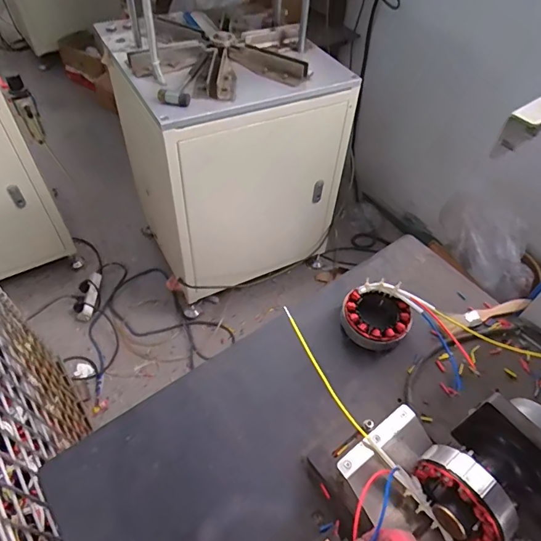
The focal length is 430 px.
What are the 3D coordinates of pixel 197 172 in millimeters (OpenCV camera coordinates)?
(-181, -242, 1066)

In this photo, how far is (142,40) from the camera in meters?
1.082

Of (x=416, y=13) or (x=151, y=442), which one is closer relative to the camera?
(x=151, y=442)

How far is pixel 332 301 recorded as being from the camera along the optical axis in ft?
1.940

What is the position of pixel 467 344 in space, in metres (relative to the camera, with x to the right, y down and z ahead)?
(0.260, 0.098, 0.568)

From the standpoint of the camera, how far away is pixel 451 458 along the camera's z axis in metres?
0.387

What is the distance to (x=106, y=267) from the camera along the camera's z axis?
1.566m

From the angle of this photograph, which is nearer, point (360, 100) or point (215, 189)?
point (215, 189)

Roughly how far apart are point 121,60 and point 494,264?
43.86 inches

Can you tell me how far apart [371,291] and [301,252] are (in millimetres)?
928

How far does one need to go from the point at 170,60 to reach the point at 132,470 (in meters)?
0.945

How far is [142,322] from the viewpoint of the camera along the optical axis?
4.841ft

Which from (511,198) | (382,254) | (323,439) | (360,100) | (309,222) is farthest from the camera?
(360,100)

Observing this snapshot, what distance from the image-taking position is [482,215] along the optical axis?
1.262 m

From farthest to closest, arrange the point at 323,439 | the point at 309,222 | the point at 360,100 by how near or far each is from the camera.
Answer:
1. the point at 360,100
2. the point at 309,222
3. the point at 323,439

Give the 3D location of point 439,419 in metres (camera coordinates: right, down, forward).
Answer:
(0.195, 0.172, 0.499)

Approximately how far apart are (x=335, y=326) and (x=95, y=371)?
103.3 centimetres

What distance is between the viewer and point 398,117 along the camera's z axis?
179.0 cm

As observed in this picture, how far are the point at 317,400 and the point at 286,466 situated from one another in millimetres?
82

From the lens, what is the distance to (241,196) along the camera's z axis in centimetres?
120.7

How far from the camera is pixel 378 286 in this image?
56.7 centimetres

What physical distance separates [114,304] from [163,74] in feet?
2.668

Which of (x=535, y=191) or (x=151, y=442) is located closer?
(x=151, y=442)
